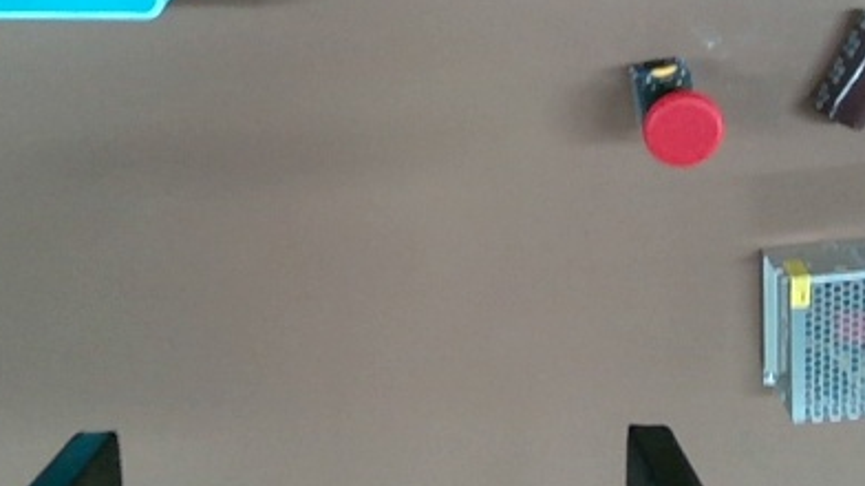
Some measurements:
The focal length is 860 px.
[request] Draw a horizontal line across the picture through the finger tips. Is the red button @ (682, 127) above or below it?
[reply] above
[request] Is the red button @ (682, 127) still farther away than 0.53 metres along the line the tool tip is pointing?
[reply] no
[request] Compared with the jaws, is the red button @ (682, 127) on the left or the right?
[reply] right
